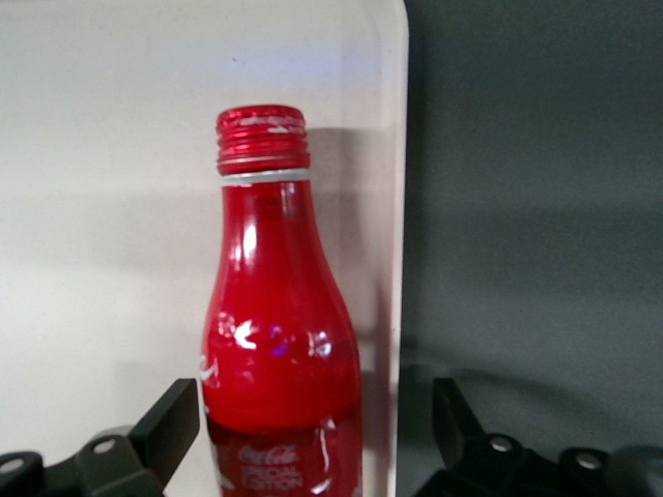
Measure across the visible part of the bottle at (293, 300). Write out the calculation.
True span ≈ 4.2 cm
Edge pixels: (211, 300), (344, 300)
Span in the image = 344 - 211 = 133 px
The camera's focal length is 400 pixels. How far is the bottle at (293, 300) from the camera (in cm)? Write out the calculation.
Distance from the camera = focal length × true span / span in the image = 400 × 4.2 / 133 = 12.6 cm
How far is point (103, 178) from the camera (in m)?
0.174
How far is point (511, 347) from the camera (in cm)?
15.7
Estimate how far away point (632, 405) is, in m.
0.153
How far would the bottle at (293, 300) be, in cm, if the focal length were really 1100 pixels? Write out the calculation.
Distance from the camera = focal length × true span / span in the image = 1100 × 4.2 / 133 = 34.7 cm
